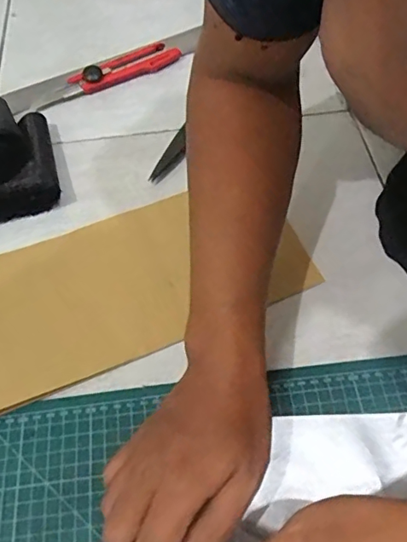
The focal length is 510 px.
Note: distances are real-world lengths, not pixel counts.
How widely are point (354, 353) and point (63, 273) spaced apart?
250 mm

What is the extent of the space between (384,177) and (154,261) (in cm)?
24.7

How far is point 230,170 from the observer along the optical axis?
34.1 centimetres

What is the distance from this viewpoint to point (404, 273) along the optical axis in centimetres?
44.1

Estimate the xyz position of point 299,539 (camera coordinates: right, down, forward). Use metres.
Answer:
(0.049, 0.135, 0.266)

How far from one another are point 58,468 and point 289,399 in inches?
6.83

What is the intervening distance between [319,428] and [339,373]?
0.153 ft

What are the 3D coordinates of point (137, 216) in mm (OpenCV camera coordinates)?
(-62, -52, 477)

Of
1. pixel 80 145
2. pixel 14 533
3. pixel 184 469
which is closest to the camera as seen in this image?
pixel 184 469

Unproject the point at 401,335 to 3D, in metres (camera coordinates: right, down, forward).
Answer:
(0.161, 0.051, 0.414)

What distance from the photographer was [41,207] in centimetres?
47.6

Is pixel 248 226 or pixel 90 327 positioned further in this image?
pixel 90 327

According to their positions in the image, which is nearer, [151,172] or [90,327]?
[90,327]

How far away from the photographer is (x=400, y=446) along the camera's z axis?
0.366m

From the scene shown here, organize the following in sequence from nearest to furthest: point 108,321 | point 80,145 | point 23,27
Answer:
point 108,321 < point 80,145 < point 23,27

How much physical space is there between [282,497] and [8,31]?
24.57 inches

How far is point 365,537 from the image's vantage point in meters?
0.248

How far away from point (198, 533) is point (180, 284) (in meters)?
0.203

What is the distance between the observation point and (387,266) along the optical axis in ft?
1.465

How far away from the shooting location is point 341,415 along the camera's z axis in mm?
378

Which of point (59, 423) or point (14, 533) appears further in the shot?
point (59, 423)

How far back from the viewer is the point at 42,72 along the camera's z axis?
58.6 cm

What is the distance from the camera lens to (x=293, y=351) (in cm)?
41.0
